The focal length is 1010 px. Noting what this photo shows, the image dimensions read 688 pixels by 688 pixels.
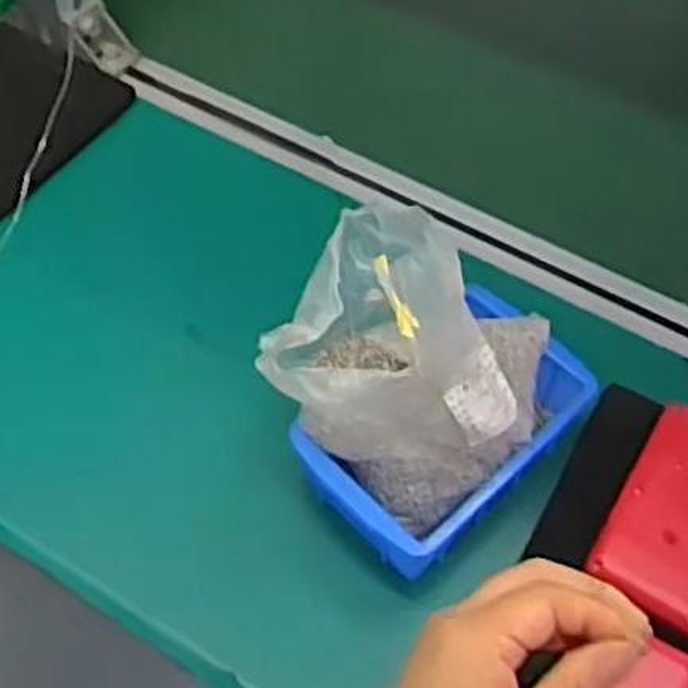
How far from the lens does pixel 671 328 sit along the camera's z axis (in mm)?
630

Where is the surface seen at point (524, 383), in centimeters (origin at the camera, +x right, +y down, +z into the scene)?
(9.3, 2.0, 52.2)

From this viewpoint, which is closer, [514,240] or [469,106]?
[514,240]

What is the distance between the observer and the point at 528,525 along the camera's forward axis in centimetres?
55.2

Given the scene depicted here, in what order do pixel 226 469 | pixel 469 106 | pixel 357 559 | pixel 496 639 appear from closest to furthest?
pixel 496 639, pixel 357 559, pixel 226 469, pixel 469 106

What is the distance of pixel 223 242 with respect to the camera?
683 mm

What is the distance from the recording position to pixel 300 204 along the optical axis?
68.3 cm

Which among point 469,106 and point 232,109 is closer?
point 232,109

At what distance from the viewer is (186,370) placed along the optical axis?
64.2 centimetres

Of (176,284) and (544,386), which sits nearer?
(544,386)

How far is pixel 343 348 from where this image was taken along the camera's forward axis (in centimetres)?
54.3

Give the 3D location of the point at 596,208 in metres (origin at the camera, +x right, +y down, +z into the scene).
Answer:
(0.240, -0.129, 0.949)

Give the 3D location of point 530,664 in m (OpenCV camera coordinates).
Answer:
(0.068, 0.117, 0.377)

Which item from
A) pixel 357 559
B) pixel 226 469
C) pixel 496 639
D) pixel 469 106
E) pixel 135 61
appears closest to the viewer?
pixel 496 639

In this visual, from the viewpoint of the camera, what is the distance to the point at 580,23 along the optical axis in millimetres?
999

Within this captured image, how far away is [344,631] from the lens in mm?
526

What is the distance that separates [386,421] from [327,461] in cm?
3.6

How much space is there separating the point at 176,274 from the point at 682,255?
45.0cm

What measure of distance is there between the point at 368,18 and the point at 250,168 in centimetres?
44.7

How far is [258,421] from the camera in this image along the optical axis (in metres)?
0.62

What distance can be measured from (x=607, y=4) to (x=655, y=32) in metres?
0.06

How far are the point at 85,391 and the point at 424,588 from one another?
0.25 meters

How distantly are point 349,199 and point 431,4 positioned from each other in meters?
0.47
